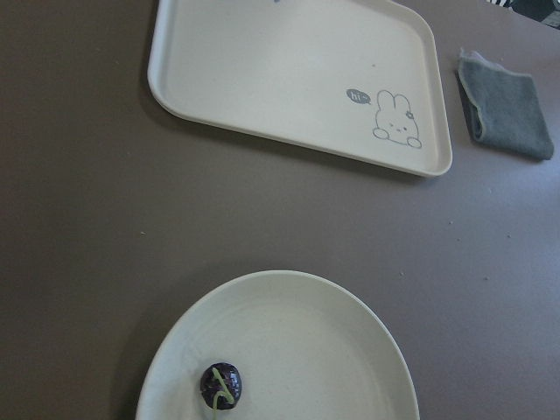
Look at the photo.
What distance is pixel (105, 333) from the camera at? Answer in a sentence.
From where the picture was taken, pixel (105, 333) is about 26.3 centimetres away.
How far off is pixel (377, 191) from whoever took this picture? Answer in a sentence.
From the viewpoint of this photo, pixel (377, 191) is 38.9 centimetres away.
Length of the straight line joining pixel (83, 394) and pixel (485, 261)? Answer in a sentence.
The 3D distance between pixel (83, 394) and pixel (485, 261) comes to 37.1 centimetres.
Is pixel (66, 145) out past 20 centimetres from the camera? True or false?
True.
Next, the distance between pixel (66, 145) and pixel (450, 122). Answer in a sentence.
Going straight from pixel (66, 145) to pixel (450, 122) covers 39.0 centimetres.
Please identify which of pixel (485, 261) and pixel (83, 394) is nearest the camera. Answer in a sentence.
Comparing pixel (485, 261) with pixel (83, 394), the nearer to the camera is pixel (83, 394).
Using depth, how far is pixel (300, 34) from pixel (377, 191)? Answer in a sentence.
Going straight from pixel (300, 34) to pixel (377, 191) covers 18.0 centimetres.
